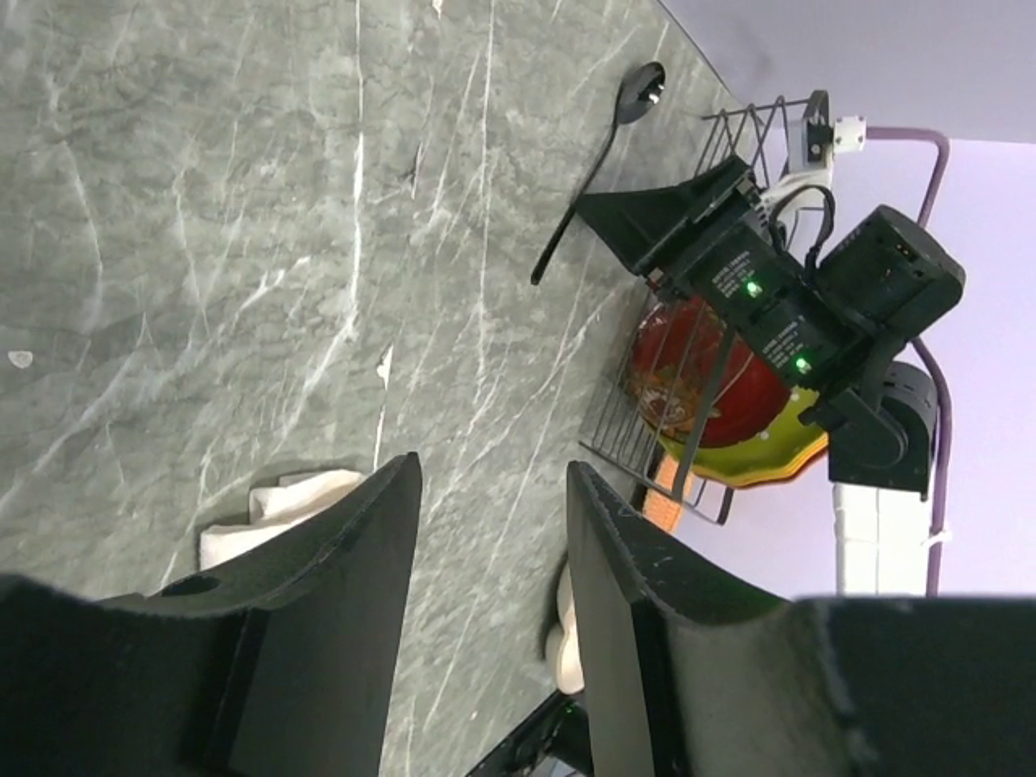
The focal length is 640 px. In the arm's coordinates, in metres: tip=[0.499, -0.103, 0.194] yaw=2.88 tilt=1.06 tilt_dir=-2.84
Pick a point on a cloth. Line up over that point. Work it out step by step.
Cloth: at (279, 509)
Spot straight below the gripper: (118, 336)
Offset right in the image ≈ 0.048 m
Offset up in the image ≈ -0.098 m
Image right, in the arm's axes = (cos(yaw), sin(yaw)) = (cos(2.88), sin(2.88)) = (-0.966, 0.259)
Image up, in the arm's axes = (-sin(yaw), cos(yaw)) = (-0.259, -0.966)
Move = offset right * image right + offset up * image up = 0.048 * (-0.966, 0.259) + (-0.098) * (-0.259, -0.966) = (-0.021, 0.107) m
Target = tip + move = (0.499, -0.103) + (-0.021, 0.107) = (0.478, 0.004) m
Length of the move = sqrt((-0.021)^2 + 0.107^2) = 0.109 m
Lined up before moving (within 0.02 m)? 0.109 >= 0.02, so no
